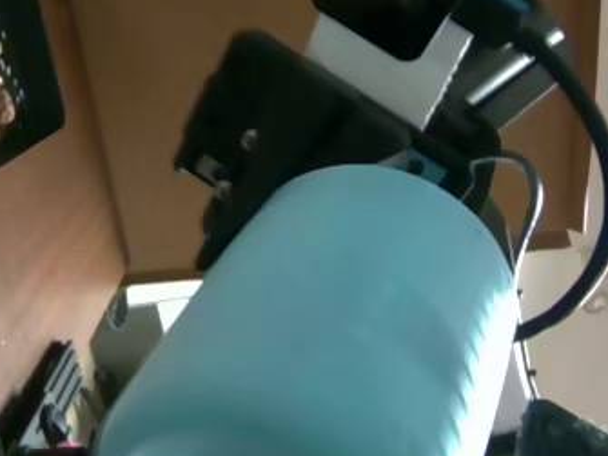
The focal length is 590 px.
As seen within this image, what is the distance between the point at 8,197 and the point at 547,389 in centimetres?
300.6

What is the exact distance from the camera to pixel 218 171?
0.773 ft

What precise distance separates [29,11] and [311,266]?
668mm

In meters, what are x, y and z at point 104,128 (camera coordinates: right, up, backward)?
(-0.316, 0.157, -0.907)

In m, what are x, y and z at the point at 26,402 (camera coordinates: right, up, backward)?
(-0.292, -0.183, -0.598)

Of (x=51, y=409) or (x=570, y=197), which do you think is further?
(x=570, y=197)

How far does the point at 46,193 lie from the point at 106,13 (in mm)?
306

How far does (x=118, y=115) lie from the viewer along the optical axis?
2.950 feet

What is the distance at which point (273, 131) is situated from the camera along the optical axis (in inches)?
7.30

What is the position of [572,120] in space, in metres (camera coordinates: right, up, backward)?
(0.401, 0.161, -0.911)

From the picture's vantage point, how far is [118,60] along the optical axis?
869mm

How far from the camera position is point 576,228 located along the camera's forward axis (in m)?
0.991

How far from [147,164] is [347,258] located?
857mm

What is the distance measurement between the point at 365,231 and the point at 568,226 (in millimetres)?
954

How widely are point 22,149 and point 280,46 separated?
478mm

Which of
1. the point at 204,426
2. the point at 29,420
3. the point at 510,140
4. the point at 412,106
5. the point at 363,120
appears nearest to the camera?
the point at 204,426

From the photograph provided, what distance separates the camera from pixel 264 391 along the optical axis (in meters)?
0.095

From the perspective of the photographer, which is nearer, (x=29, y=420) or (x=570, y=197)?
(x=29, y=420)

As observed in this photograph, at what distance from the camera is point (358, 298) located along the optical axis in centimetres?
11.2

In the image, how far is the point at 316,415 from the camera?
0.094 m

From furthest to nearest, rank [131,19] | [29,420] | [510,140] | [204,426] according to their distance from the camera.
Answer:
[510,140] > [131,19] > [29,420] > [204,426]

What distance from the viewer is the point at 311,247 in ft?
0.408

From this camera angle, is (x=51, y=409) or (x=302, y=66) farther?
(x=51, y=409)
